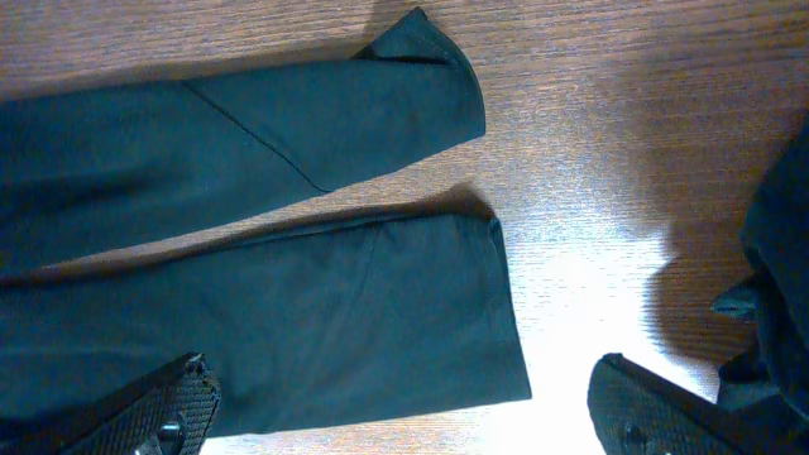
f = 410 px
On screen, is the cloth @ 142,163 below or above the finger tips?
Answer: Above
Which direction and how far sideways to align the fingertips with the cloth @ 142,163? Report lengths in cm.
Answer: Left by 15.0cm
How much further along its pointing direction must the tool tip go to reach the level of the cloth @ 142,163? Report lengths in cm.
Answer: Approximately 15.5cm
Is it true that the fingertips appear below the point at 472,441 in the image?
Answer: No
